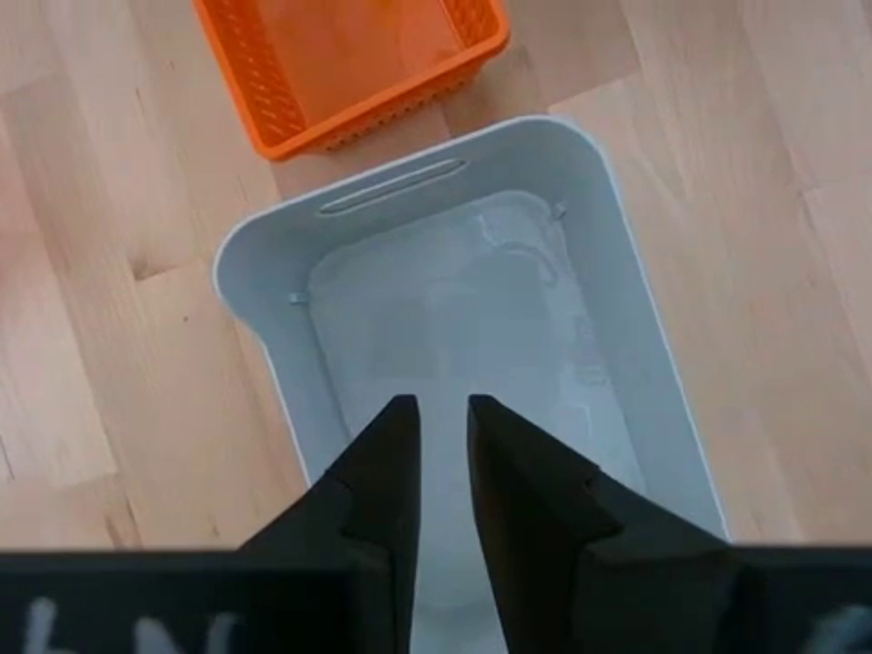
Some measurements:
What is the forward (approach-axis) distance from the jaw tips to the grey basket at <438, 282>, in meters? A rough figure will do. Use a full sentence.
In the pointing direction, the distance still to close between the jaws and the grey basket at <438, 282> is 0.18 m.

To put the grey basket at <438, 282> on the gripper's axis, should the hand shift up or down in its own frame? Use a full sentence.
For pointing at the grey basket at <438, 282>, the required vertical shift in the gripper frame is down.

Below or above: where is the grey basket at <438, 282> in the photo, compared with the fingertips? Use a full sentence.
The grey basket at <438, 282> appears above the fingertips in the photo.

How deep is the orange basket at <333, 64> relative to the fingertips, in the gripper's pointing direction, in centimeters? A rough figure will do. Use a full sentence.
The forward distance from the fingertips along the gripper's pointing direction to the orange basket at <333, 64> is 22 cm.

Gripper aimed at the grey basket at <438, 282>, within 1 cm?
no

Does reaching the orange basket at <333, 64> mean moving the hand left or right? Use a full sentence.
With respect to the fingers, the orange basket at <333, 64> is located on the left.

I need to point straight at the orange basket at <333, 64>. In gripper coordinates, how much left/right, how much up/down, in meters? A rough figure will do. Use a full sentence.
The alignment correction needed for the orange basket at <333, 64> in the gripper's own frame is 0.04 m left and 0.08 m up.

